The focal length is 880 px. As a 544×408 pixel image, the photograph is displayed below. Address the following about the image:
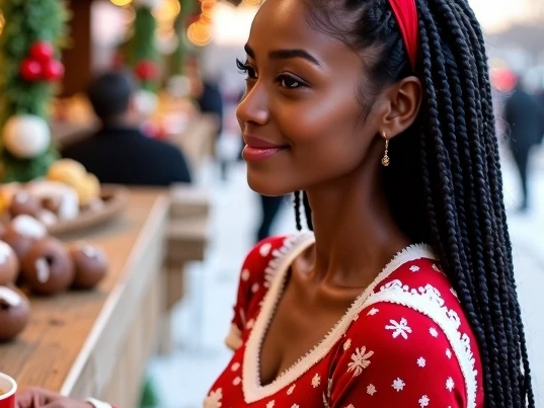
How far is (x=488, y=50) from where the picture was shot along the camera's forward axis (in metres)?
1.28

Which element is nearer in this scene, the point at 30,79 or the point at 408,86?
the point at 408,86

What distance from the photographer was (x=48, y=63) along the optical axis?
3.27 meters

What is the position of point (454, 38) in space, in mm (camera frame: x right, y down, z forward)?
(235, -215, 1170)

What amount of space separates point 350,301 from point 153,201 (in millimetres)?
2236

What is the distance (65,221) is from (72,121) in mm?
6811

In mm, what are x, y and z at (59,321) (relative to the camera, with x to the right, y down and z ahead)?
(-436, 242, 1786)

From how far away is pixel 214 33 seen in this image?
28.1 m

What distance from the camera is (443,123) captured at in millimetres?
1174

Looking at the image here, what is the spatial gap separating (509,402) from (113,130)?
3.53 m

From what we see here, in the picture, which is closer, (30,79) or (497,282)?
(497,282)

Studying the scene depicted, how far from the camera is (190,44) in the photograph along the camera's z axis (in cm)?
1748

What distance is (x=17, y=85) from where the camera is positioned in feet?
10.9

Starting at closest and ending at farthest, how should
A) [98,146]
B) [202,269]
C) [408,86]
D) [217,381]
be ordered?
[408,86] → [217,381] → [98,146] → [202,269]

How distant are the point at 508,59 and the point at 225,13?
1418cm

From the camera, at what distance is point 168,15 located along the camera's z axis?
1114 centimetres

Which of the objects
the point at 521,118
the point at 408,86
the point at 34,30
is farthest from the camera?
the point at 521,118

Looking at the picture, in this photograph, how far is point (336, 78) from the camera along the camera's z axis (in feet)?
3.71

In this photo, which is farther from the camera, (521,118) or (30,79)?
(521,118)

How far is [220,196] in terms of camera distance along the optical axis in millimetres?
10839

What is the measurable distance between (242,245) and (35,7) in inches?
187

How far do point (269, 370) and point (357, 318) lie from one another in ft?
0.81

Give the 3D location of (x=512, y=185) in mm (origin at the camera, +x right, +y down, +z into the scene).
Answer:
(3215, -252, 12304)
